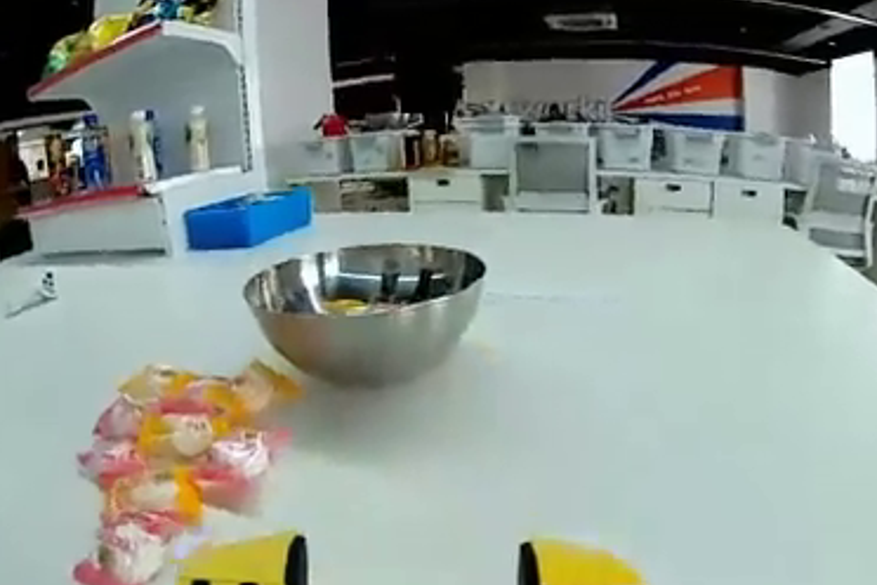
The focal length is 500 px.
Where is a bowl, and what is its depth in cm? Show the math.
Location: (354, 357)
Endpoints: (253, 314), (475, 314)
Apparent span = 475 - 253 = 222 px
Actual span ≈ 16.2 cm
Depth = focal length * actual span / apparent span = 500 * 16.2 / 222 = 36.5 cm
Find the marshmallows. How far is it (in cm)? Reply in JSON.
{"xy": [170, 465], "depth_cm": 28.7}
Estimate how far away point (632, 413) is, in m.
0.34
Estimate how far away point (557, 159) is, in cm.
233.0
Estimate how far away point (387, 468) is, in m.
0.31
